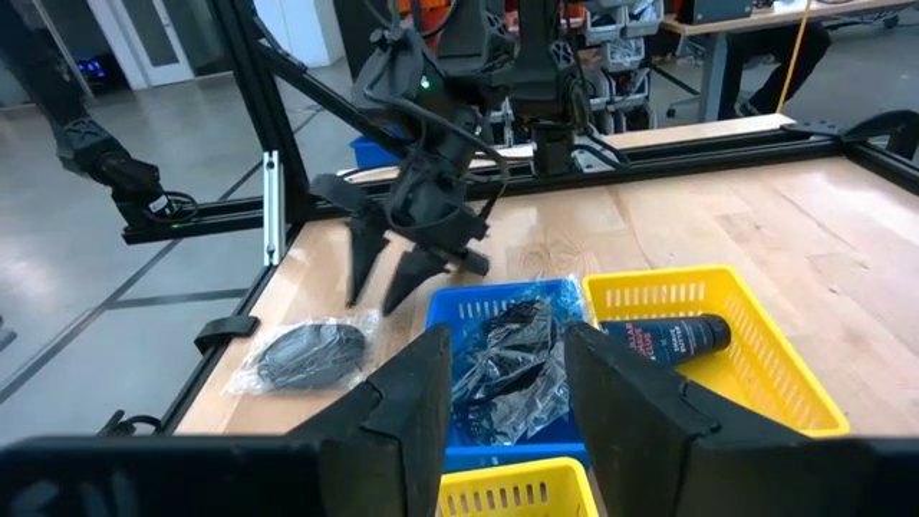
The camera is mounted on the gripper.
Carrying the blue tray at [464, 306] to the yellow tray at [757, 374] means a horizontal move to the right in the frame.
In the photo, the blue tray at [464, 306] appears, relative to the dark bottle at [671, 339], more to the left.
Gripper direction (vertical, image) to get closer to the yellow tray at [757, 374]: down.
